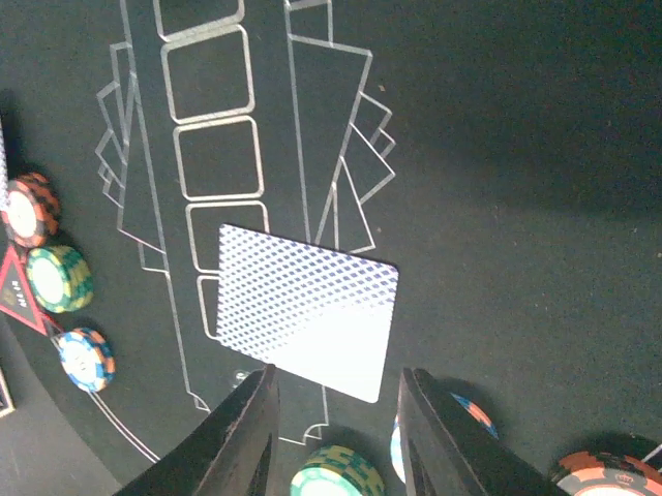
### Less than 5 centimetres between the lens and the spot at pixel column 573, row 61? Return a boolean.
False

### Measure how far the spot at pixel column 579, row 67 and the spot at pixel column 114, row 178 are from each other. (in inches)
Approximately 8.2 inches.

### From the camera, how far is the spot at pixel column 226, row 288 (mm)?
Approximately 194 millimetres.

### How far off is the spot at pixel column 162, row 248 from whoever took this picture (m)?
Approximately 0.207 metres.

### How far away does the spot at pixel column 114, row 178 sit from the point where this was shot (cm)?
Approximately 21.2 centimetres.

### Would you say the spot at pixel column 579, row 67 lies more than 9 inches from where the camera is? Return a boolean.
False

